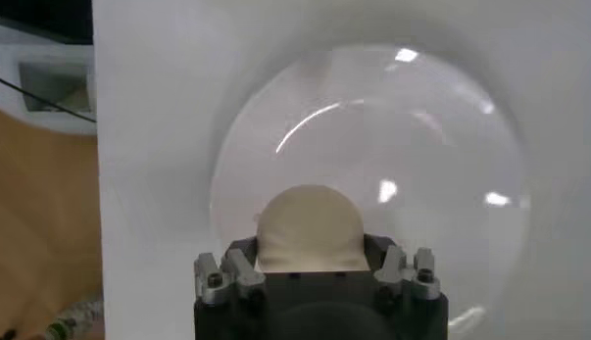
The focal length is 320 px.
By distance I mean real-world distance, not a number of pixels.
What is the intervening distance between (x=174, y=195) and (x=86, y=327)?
982 mm

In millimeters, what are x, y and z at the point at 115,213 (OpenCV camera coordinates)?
(-188, 45, 339)

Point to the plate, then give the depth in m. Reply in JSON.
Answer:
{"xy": [438, 155], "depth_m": 0.333}

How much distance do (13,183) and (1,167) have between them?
0.066 m

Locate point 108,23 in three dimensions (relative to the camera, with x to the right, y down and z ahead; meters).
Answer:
(-0.191, -0.150, 0.332)

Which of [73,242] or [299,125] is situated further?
[73,242]

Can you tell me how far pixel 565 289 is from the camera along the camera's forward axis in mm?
344

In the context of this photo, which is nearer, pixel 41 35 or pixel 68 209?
pixel 41 35

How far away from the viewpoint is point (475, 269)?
0.337 metres

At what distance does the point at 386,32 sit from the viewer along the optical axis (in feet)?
1.090

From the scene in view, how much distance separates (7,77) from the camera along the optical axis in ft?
2.706

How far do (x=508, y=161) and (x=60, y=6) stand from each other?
916 mm

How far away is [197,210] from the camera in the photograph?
34.0 centimetres

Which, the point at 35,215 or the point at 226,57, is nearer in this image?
the point at 226,57

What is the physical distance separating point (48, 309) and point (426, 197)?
1.352m

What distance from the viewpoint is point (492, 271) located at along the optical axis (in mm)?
335

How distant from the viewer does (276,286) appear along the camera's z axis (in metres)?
0.159

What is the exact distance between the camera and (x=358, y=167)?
1.099ft
